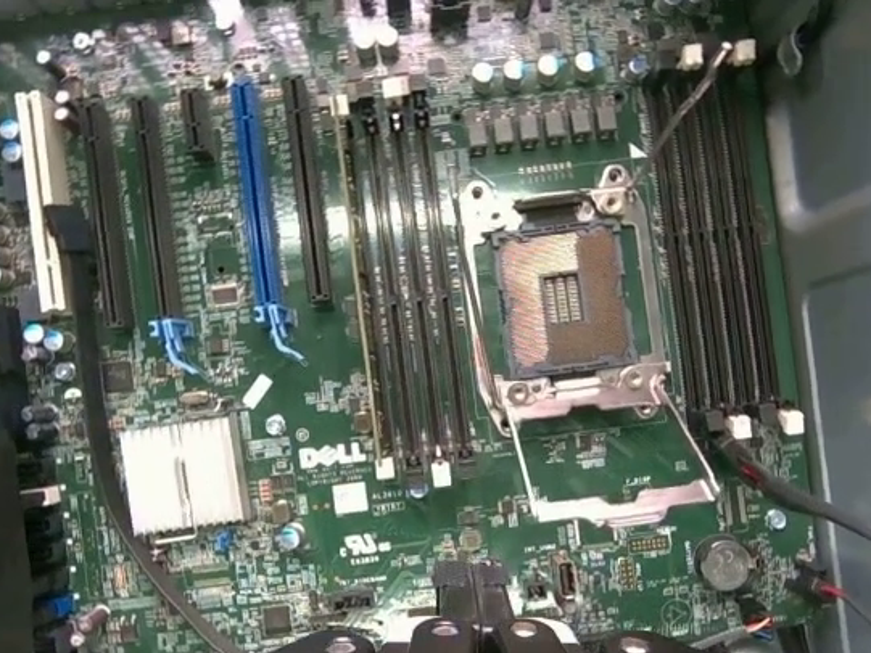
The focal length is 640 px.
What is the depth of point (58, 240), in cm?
23.4
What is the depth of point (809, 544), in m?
0.26
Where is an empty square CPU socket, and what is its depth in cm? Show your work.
Pixel: (564, 314)
Endpoints: (557, 230), (574, 374)
Size in the image = sqrt((574 - 557)^2 + (374 - 230)^2) = 145 px
Physical size: about 5.8 cm
Distance from the camera = focal length * physical size / size in the image = 640 * 5.8 / 145 = 25.6 cm
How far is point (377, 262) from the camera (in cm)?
25.3
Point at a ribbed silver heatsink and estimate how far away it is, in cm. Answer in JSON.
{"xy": [181, 470], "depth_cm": 24.4}
